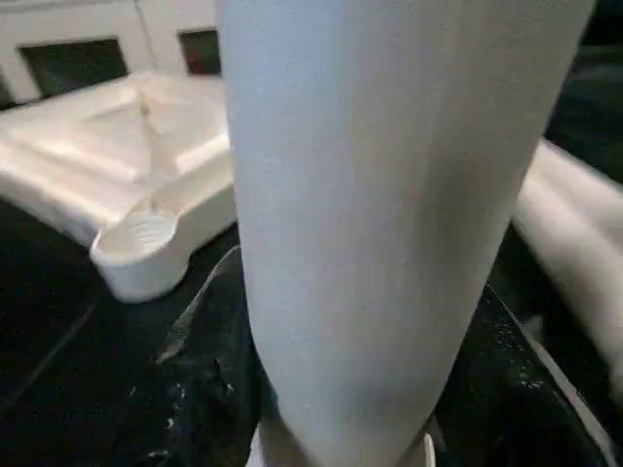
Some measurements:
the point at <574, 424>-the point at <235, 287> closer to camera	The point at <574, 424>
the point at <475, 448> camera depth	0.07 metres
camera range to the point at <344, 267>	0.05 metres
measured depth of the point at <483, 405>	0.07 metres
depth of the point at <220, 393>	0.06 metres
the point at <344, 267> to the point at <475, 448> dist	0.04 metres
